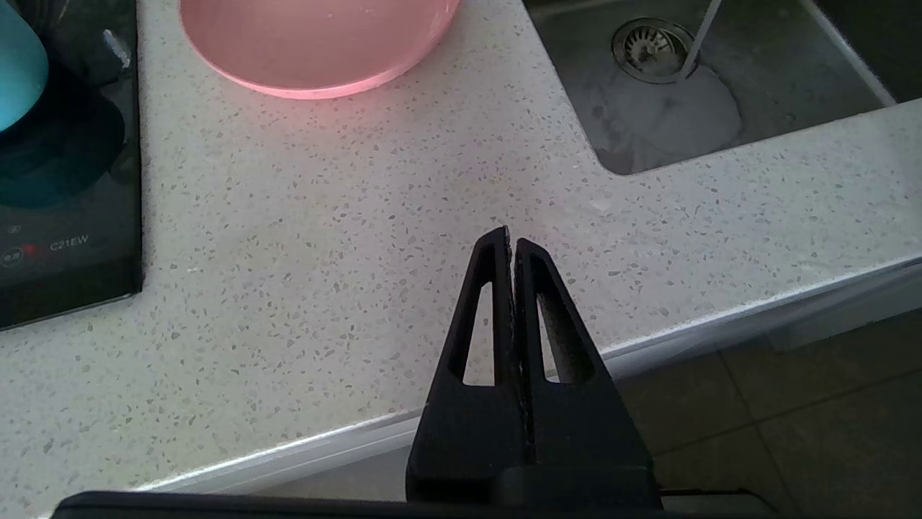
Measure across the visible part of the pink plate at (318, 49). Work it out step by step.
Physical size ≈ 15.0 cm
Edges: (195, 49), (431, 49)
Size in the image = 431 - 195 = 236 px
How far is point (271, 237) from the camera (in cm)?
28.3
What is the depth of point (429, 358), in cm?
25.7
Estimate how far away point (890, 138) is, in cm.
30.7
